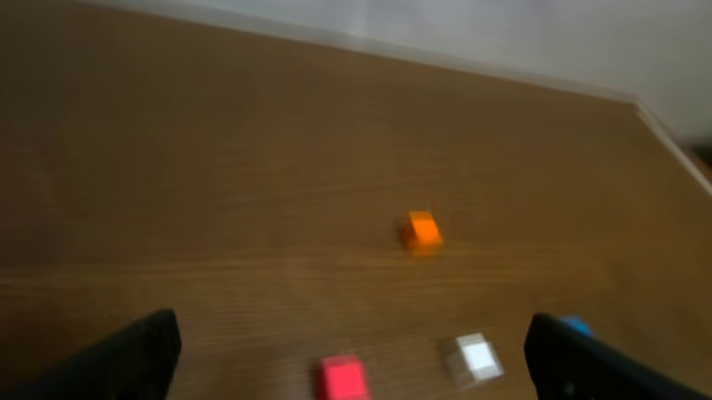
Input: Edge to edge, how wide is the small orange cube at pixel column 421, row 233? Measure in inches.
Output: 1.5 in
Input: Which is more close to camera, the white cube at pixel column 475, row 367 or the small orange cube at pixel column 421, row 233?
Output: the white cube
